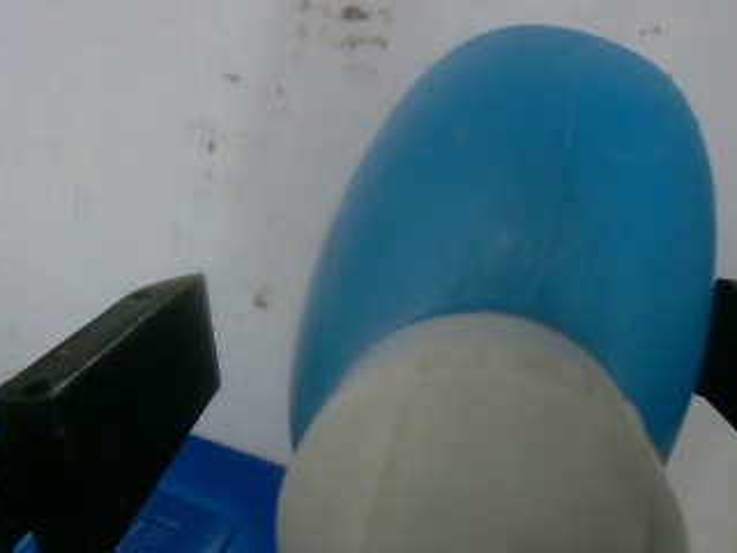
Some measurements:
Could you check which is nearer to the camera, point x=275, y=339 or point x=602, y=28?
Point x=602, y=28.
please estimate depth for point x=102, y=173
Around 25.0 centimetres.
I'd like to know the distance between point x=213, y=111 and point x=171, y=487.
Around 17.4 centimetres.
how far away is point x=171, y=487 from the camera in this shot
Around 24.0 centimetres.
